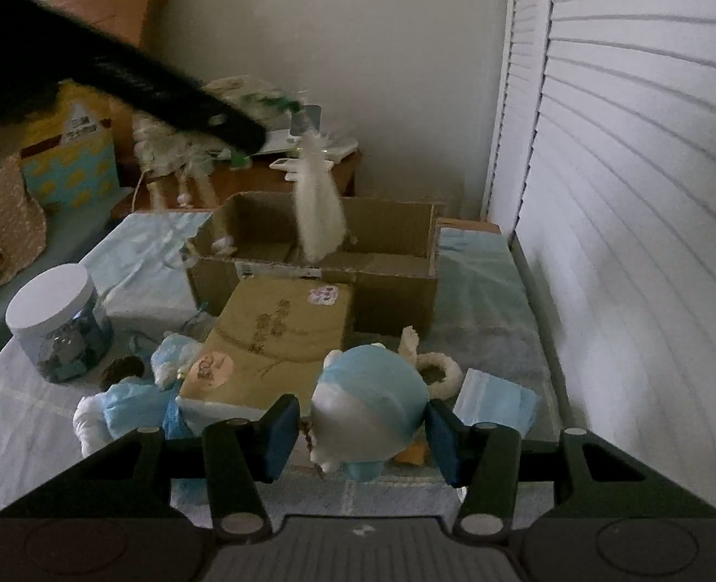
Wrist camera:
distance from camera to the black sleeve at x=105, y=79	11 centimetres.
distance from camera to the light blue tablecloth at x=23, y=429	25 centimetres.
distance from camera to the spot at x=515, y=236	54 centimetres.
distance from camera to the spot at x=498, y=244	48 centimetres.
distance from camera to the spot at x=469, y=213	106 centimetres.
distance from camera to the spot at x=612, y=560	4 centimetres.
